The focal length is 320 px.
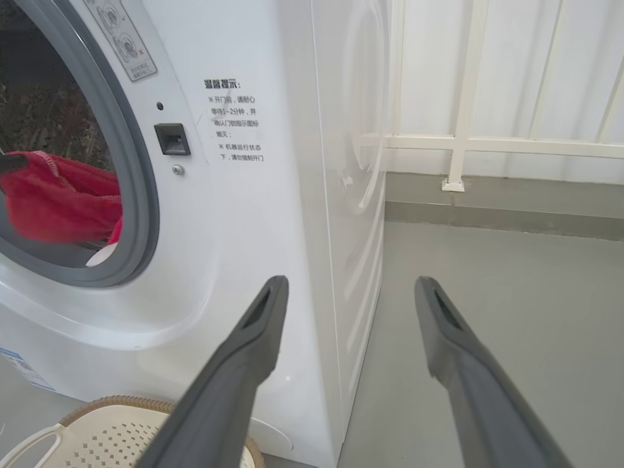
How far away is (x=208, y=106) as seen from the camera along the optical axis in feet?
0.67

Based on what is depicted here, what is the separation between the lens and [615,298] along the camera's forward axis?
2.265 ft

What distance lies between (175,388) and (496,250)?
910 millimetres

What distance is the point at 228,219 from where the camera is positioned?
0.24 meters

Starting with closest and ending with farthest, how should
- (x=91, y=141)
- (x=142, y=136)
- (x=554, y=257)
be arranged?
(x=142, y=136)
(x=91, y=141)
(x=554, y=257)

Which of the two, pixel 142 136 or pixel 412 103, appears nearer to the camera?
pixel 142 136

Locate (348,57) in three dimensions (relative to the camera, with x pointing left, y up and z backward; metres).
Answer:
(-0.032, 0.155, -0.289)

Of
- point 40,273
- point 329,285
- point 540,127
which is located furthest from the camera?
point 540,127

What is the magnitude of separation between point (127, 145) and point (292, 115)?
0.479ft

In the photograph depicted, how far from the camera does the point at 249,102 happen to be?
0.636 feet

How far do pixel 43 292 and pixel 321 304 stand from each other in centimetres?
39.3

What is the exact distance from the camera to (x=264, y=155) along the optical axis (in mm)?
208

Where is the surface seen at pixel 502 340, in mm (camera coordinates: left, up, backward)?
(-406, -228, -628)

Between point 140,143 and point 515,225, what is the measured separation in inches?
42.58

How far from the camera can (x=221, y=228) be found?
0.25 metres

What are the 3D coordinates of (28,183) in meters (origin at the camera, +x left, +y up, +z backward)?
(0.287, 0.051, -0.342)

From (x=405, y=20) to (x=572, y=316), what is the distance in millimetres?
997

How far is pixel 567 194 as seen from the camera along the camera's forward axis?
3.378ft

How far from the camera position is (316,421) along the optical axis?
0.36m

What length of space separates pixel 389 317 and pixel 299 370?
455 millimetres

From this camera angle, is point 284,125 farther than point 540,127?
No

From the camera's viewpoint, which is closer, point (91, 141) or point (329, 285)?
point (329, 285)

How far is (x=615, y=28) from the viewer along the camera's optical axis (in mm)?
852
